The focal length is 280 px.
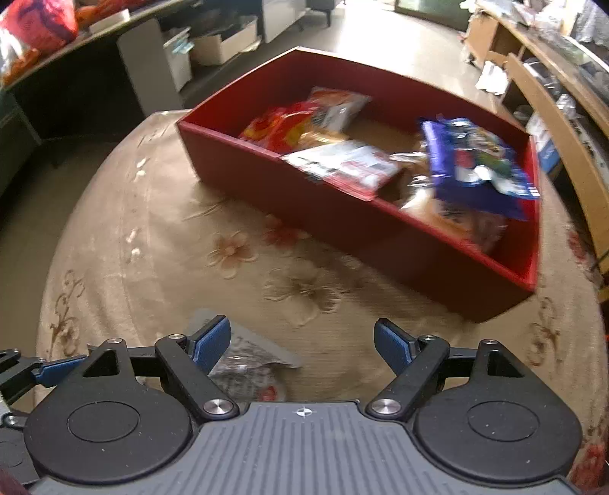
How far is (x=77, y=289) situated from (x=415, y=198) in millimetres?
301

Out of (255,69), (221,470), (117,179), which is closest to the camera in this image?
(221,470)

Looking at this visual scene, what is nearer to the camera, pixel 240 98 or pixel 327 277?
pixel 327 277

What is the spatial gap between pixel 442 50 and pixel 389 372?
174.4cm

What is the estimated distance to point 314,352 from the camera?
0.593ft

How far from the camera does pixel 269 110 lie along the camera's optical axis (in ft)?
0.905

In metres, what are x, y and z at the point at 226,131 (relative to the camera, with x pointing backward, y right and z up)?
(-0.239, -0.072, 0.117)

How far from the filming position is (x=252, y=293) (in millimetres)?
200

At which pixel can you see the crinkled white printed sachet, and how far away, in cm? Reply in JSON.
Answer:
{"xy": [244, 362], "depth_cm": 16.3}

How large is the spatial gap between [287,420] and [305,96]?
339mm

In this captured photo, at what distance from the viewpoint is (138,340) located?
0.601ft

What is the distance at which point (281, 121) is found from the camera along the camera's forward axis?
0.711 feet

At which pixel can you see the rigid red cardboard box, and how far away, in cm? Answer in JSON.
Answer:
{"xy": [343, 213], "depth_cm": 17.4}

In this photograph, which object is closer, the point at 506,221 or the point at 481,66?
the point at 506,221

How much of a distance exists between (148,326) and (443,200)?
0.237 m

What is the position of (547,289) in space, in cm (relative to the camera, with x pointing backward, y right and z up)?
(-19.0, 22.6, -3.0)

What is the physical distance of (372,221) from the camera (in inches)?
6.46

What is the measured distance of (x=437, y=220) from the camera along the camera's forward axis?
174mm

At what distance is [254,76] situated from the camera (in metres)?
0.232
